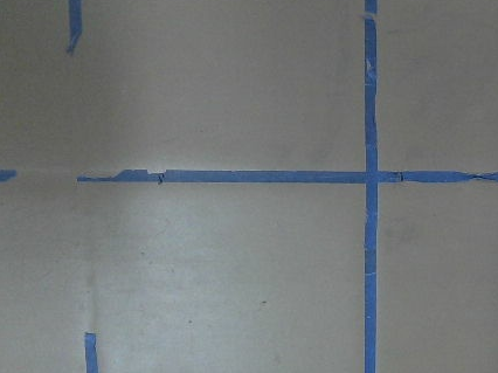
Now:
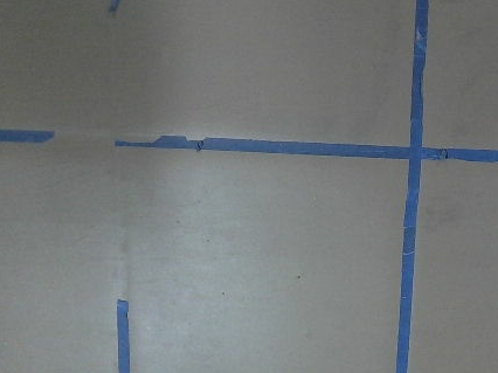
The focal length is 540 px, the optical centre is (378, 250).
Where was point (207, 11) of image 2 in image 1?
[164, 48]
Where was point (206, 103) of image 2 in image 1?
[166, 137]
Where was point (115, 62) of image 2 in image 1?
[75, 101]
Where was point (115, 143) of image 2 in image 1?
[77, 179]
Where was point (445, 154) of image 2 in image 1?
[401, 177]
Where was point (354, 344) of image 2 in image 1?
[322, 365]
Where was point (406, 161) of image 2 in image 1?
[363, 185]
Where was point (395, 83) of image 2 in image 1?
[349, 111]
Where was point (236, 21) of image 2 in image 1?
[192, 57]
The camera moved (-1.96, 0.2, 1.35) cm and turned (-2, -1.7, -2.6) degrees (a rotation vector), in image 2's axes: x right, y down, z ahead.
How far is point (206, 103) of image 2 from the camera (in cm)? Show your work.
Match in image 1: (166, 137)
Lens distortion: small
With the camera's turn undone = (166, 137) rotated by (2, 1.7, 2.6) degrees = (188, 109)
Shift in x = 188 - 206 = -18 px
Pixels from centre = 188 - 378 = -190 px
Depth = (focal length * move right - pixels from centre * move ahead) / shift = (540 * (-1.96) - (-190) * 1.35) / (-18) = (-1058.4 - (-256.5)) / (-18) = -801.9 / (-18) = 44.5 cm
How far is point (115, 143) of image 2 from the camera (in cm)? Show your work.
Match in image 1: (77, 179)
Lens distortion: small
With the camera's turn undone = (77, 179) rotated by (2, 1.7, 2.6) degrees = (100, 148)
Shift in x = 100 - 115 = -15 px
Pixels from centre = 100 - 378 = -278 px
Depth = (focal length * move right - pixels from centre * move ahead) / shift = (540 * (-1.96) - (-278) * 1.35) / (-15) = (-1058.4 - (-375.3)) / (-15) = -683.1 / (-15) = 45.5 cm
